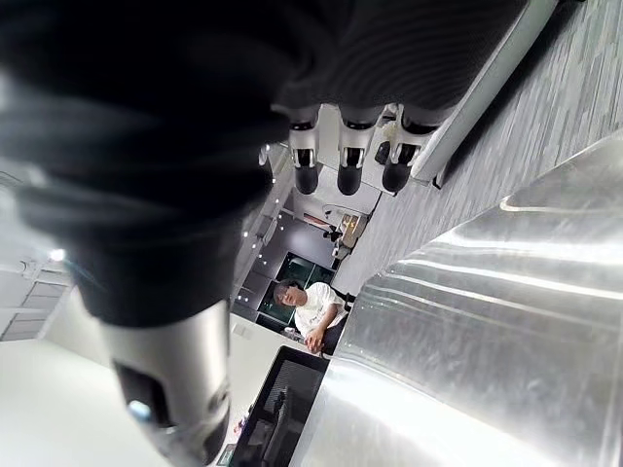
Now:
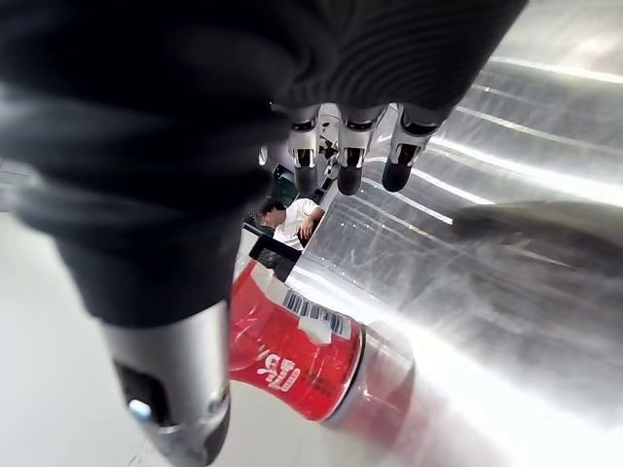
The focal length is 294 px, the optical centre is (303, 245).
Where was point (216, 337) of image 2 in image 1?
on the gripper
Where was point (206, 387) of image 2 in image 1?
on the gripper
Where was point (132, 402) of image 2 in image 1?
on the gripper
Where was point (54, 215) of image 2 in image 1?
on the gripper
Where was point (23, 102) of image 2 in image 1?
on the gripper
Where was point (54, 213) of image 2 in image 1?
on the gripper
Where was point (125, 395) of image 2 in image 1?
on the gripper
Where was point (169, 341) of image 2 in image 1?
on the gripper
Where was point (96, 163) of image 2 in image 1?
on the gripper
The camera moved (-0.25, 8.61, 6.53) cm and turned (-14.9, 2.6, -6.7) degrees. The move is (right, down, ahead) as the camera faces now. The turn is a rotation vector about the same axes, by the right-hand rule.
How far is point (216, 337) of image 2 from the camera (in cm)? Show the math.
Match in image 1: it moves with the camera, so can't triangulate
Depth ≈ 7.4 cm
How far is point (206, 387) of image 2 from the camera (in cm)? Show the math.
Match in image 1: it moves with the camera, so can't triangulate
Depth ≈ 7.6 cm
